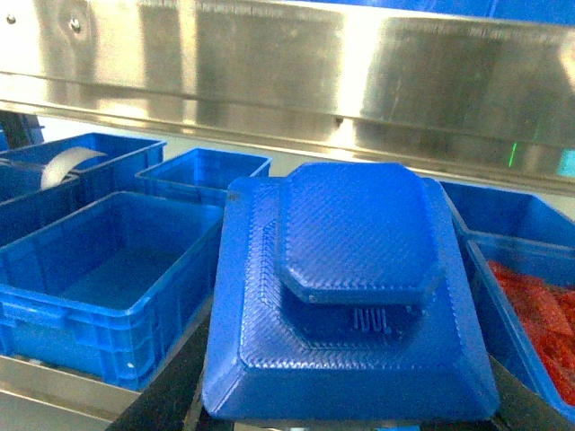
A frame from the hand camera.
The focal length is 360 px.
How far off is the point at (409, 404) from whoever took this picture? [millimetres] 61 mm
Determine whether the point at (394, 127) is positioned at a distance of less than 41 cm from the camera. yep
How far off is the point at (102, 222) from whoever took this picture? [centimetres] 88.6 cm
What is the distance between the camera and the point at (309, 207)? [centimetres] 6.6 cm
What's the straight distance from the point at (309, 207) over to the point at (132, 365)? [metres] 0.599 m
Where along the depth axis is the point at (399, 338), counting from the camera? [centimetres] 6.2 cm
